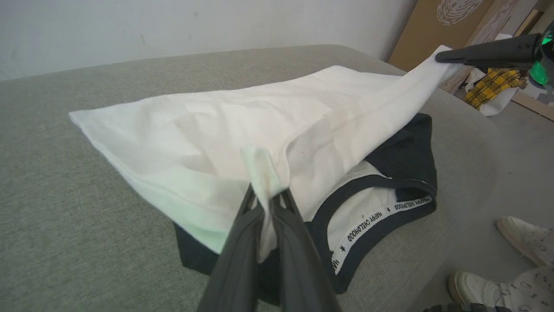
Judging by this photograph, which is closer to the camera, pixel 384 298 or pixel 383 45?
pixel 384 298

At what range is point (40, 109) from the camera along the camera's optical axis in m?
0.23

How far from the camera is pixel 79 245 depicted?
0.14 m

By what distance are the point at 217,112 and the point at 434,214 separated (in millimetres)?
254

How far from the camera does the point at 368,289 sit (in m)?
0.17

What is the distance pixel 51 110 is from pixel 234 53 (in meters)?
0.28

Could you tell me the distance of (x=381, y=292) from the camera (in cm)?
17.0

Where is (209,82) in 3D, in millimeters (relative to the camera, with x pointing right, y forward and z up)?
(-93, 303, 96)

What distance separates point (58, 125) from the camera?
8.14 inches

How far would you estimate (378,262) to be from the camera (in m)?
0.18

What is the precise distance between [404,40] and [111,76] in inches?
43.58

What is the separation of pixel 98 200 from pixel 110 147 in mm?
44

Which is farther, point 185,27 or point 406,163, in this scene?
point 185,27

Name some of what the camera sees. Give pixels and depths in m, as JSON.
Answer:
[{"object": "garment", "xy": [225, 125], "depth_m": 0.205}, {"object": "yellow plaid cloth", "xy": [493, 82], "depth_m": 1.069}]

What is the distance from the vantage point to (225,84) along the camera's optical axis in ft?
0.99

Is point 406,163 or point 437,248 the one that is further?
point 406,163

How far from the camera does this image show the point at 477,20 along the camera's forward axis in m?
0.72

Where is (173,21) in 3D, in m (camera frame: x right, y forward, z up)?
(-0.229, 0.473, 0.289)
